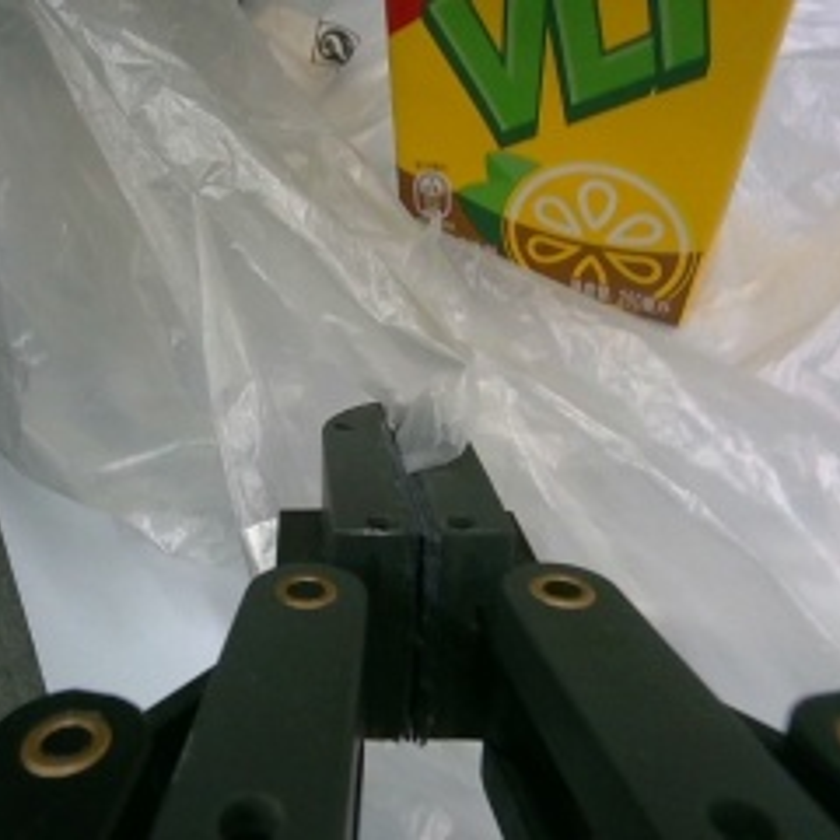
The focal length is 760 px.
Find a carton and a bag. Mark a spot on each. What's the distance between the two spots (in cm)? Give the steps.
Carton: pixel (586, 159), depth ≈ 13.6 cm
Bag: pixel (421, 435), depth ≈ 9.9 cm
Offset in the image plane ≈ 6.0 cm
Depth offset = 13.6 - 9.9 = 3.7 cm
Straight-line distance = sqrt(offset in the image plane^2 + depth offset^2) = sqrt(6.0^2 + 3.7^2) = 7.0 cm
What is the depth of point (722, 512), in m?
0.114
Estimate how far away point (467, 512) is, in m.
0.080
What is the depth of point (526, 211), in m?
0.151
